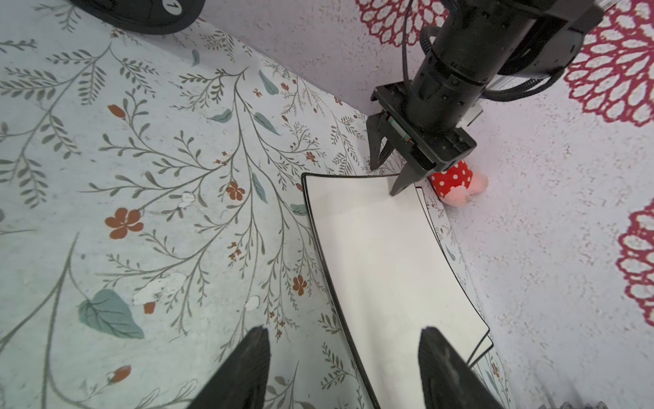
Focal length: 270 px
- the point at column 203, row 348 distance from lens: 172 mm
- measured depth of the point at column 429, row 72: 214 mm
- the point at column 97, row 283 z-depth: 155 mm
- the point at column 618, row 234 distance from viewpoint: 337 mm
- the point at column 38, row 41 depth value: 184 mm
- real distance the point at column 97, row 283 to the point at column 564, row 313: 523 mm
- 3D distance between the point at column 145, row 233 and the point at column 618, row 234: 532 mm
